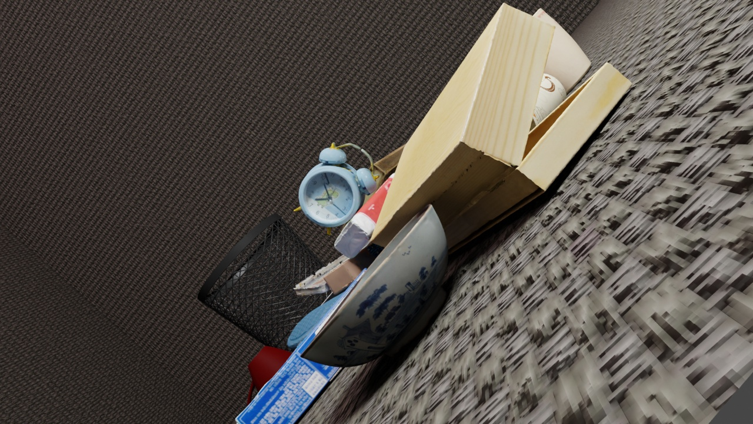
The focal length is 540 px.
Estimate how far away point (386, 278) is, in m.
0.38
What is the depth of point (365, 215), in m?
0.71
